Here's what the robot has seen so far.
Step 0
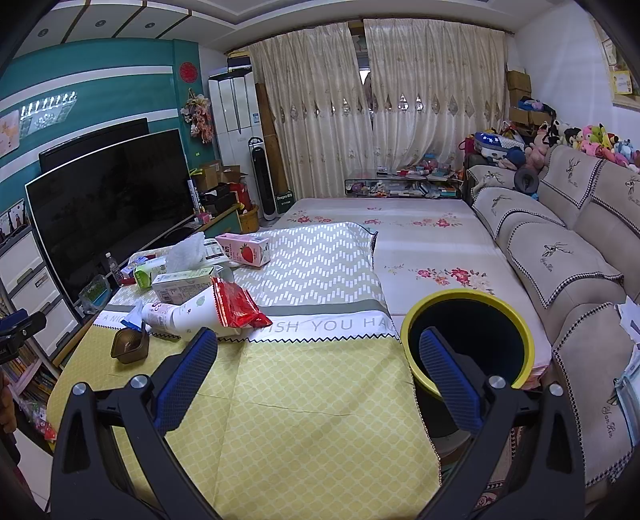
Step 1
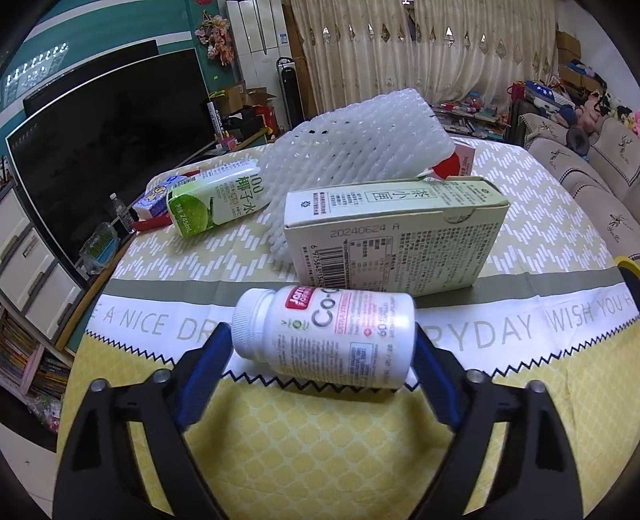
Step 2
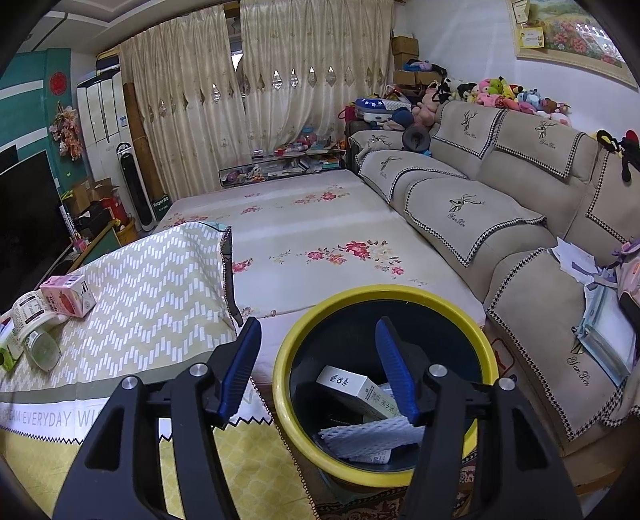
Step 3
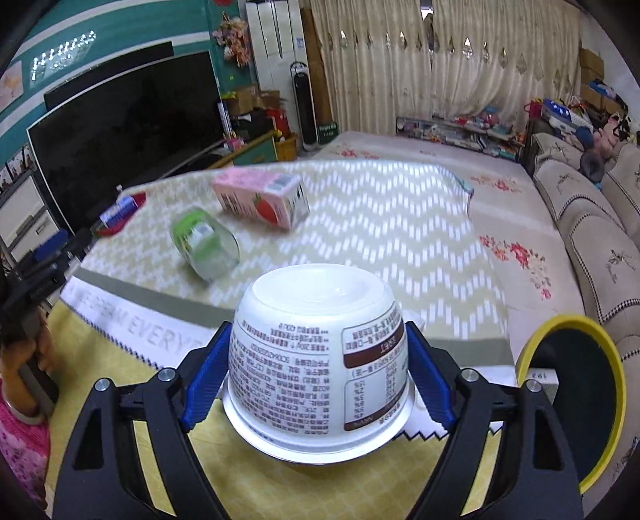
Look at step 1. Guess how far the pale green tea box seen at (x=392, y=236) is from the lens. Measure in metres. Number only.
0.11
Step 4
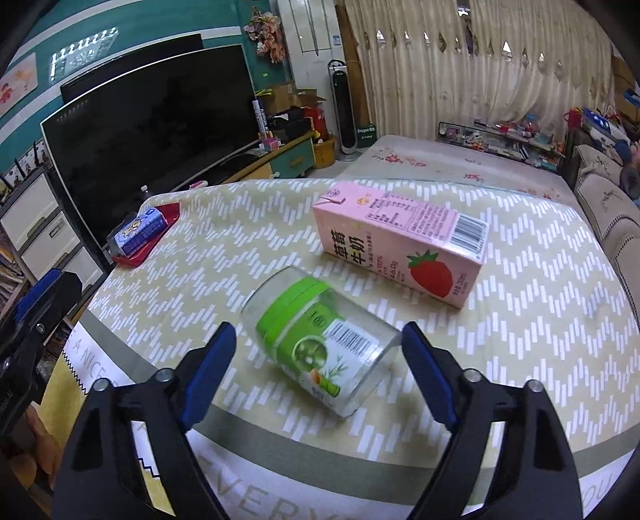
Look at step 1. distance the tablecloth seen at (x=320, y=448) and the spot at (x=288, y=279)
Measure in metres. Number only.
0.12
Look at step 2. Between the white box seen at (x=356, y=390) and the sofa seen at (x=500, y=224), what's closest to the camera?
white box
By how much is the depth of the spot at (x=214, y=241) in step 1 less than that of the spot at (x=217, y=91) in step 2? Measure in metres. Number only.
1.78
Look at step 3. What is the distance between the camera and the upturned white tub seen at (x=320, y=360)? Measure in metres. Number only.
0.07
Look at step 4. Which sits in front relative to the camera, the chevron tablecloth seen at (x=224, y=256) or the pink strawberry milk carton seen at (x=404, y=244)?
pink strawberry milk carton
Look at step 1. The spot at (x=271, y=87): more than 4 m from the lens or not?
no
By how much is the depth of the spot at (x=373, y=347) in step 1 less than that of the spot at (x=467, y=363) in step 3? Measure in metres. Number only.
0.05
